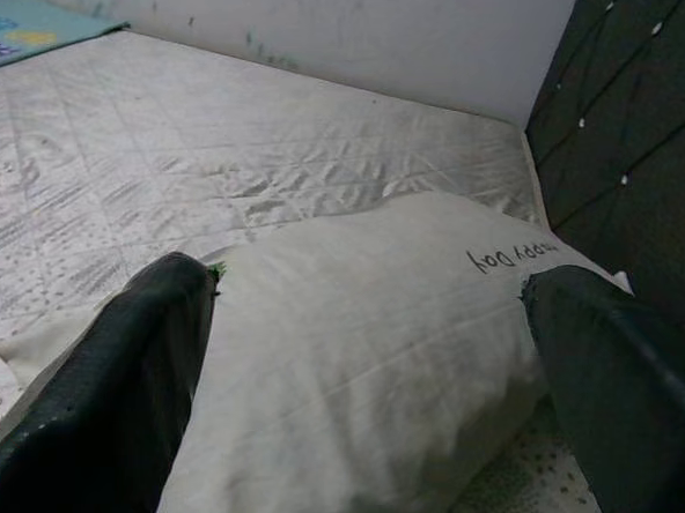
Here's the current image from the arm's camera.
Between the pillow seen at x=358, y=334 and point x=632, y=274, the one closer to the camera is the pillow seen at x=358, y=334.
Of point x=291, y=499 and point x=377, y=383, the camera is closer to point x=291, y=499.
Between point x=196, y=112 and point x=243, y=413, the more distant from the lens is point x=196, y=112.
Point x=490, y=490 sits 46.7 cm from the camera.
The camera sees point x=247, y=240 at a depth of 72.3 cm.
